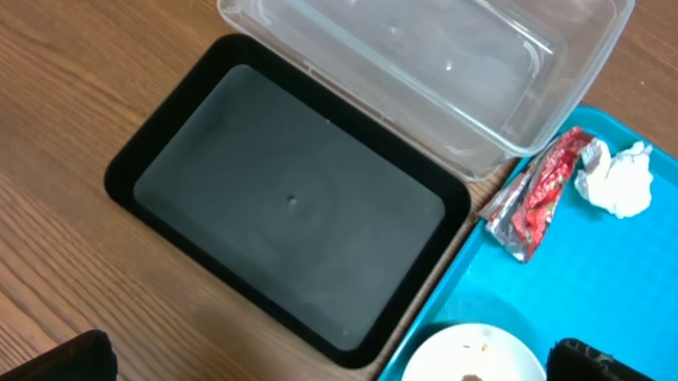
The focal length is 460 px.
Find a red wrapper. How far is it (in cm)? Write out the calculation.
Pixel: (520, 209)
Edges: (498, 242), (590, 140)
Apparent size = √((590 − 498)² + (242 − 140)²) = 137 px
Real size ≈ 12.7 cm
Depth = focal length × real size / apparent size = 460 × 12.7 / 137 = 42.6 cm
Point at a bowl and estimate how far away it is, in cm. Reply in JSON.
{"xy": [469, 349], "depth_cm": 38.4}
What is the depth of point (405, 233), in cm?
41.4
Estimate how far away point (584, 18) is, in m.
0.405
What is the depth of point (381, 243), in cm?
41.1
